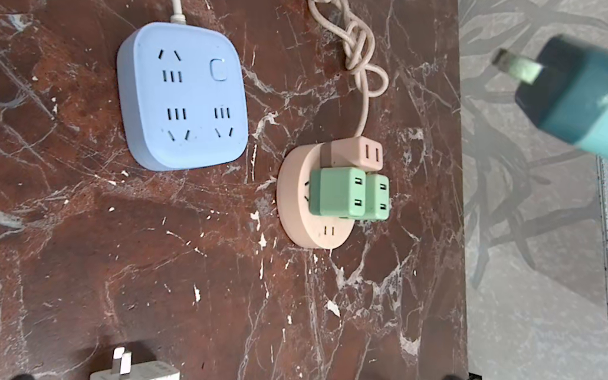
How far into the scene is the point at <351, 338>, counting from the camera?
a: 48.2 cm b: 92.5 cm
a

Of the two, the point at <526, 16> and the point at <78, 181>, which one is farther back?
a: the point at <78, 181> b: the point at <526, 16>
b

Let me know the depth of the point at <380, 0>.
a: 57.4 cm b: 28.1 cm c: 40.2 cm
a

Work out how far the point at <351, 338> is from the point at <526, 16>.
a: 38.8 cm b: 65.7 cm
b

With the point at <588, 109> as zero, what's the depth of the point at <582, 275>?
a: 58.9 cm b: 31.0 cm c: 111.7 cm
a

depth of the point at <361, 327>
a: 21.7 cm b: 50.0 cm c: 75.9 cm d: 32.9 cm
b

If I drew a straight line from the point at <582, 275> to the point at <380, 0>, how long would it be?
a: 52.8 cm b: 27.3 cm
a

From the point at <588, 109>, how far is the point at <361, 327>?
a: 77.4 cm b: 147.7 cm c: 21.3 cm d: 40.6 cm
d

